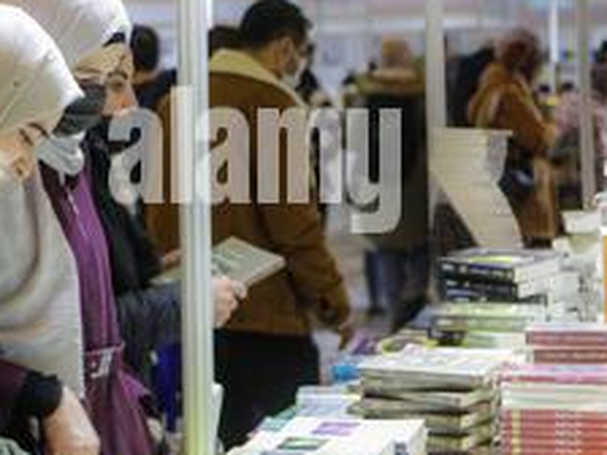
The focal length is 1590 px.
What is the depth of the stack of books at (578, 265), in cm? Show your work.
Opposite edges: (576, 210), (579, 320)
Real size: about 22.5 cm
Apparent size = sqrt((579 - 576)^2 + (320 - 210)^2) = 110 px
Distance = focal length * real size / apparent size = 1590 * 22.5 / 110 = 325.2 cm
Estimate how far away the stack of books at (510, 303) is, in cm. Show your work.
Opposite edges: (427, 310), (578, 310)
Real size: about 28.6 cm
Apparent size = 578 - 427 = 151 px
Distance = focal length * real size / apparent size = 1590 * 28.6 / 151 = 301.2 cm
